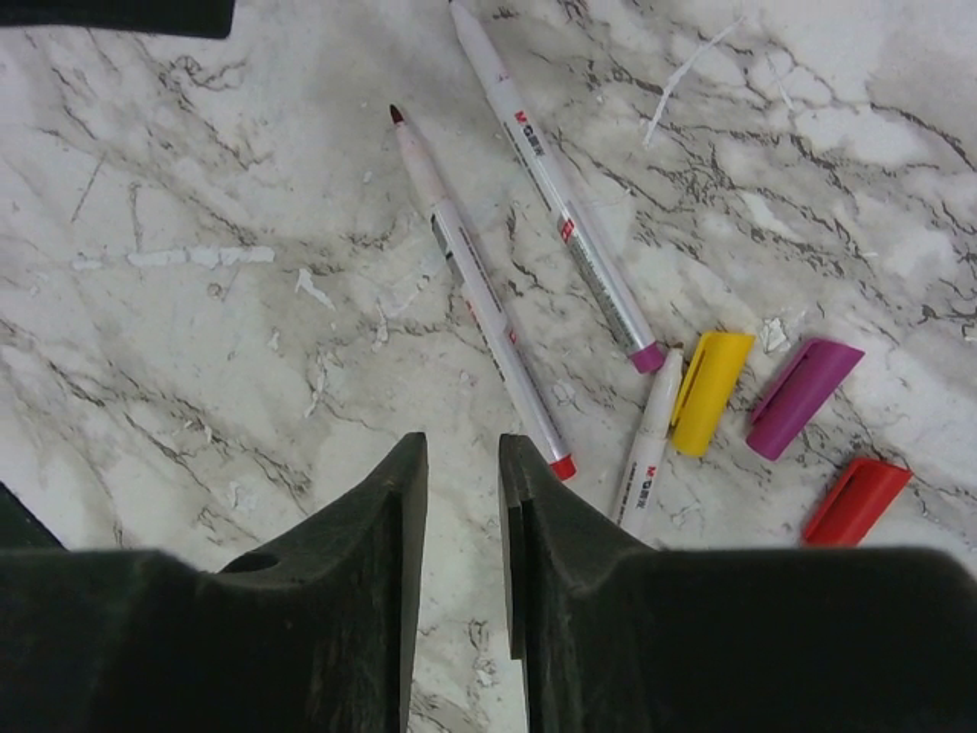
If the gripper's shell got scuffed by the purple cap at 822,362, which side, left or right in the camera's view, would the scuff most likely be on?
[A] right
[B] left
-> A
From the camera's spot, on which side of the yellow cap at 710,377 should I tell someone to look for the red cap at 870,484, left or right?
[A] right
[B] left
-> A
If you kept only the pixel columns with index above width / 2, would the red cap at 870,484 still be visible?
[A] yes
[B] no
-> A
